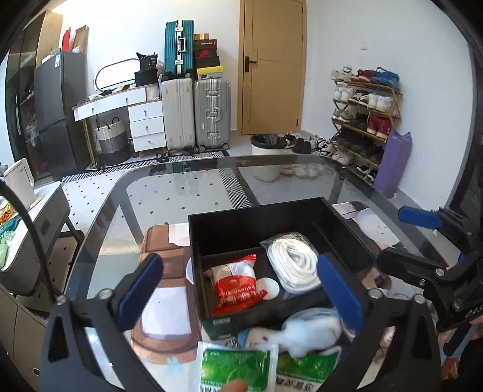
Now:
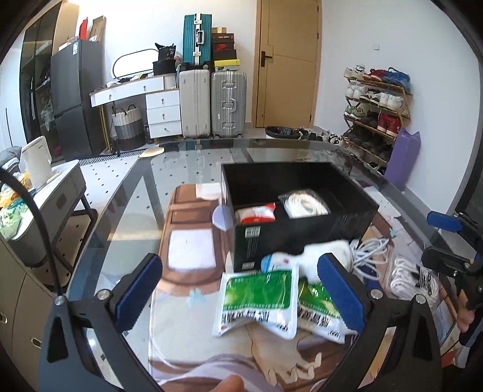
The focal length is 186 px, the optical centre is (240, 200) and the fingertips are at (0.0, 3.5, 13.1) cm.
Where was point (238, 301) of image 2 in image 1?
[215, 377]
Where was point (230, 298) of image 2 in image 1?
[207, 371]
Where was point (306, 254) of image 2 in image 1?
[289, 330]
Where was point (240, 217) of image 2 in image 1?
[214, 278]
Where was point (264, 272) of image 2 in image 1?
[241, 348]
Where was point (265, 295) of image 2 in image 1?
[242, 375]
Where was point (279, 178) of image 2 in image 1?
[261, 222]
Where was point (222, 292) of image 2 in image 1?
[199, 363]
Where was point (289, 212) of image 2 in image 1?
[272, 262]
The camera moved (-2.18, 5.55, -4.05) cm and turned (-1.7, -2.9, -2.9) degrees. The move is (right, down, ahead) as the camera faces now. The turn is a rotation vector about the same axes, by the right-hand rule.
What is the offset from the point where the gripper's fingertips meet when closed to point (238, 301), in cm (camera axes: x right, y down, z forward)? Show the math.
Match in image 1: (215, 377)
Lens distortion: too large to triangulate
Depth ≈ 14.7 cm
Right of the camera ≈ -0.2 cm
Down from the camera ≈ 8.9 cm
From the fingertips = (right, down, depth) − fingertips = (-0.2, 8.9, 14.7) − (0.0, 3.5, 13.1) = (-0.2, 5.4, 1.6) cm
Would closing now pinch that exact spot? no
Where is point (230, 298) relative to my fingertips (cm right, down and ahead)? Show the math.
Match in image 1: (207, 371)
Lens distortion: too large to triangulate
Depth ≈ 15.5 cm
Right of the camera ≈ -0.9 cm
Down from the camera ≈ 9.1 cm
From the fingertips = (right, down, depth) − fingertips = (-0.9, 9.1, 15.5) − (0.0, 3.5, 13.1) = (-0.9, 5.6, 2.4) cm
Would closing now pinch that exact spot? no
